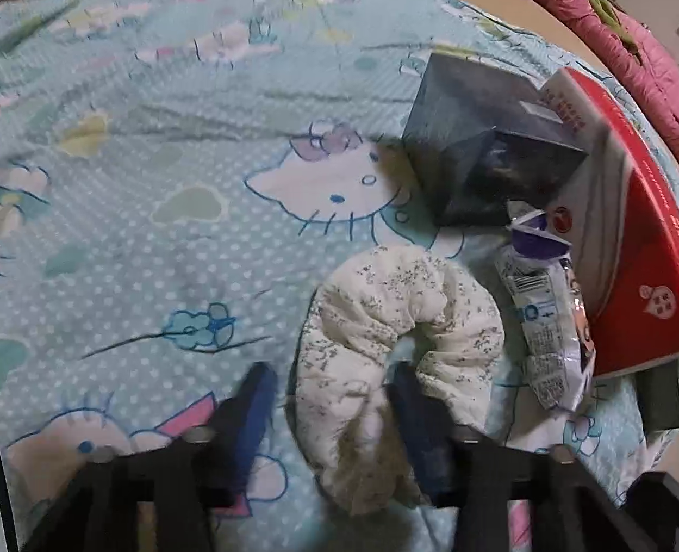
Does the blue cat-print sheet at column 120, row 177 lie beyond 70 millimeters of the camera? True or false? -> True
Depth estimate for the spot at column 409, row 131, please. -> 191 millimeters, roughly.
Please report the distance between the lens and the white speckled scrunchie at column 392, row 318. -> It's about 126 millimeters away.
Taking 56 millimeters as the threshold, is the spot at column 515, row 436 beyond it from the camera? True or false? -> True
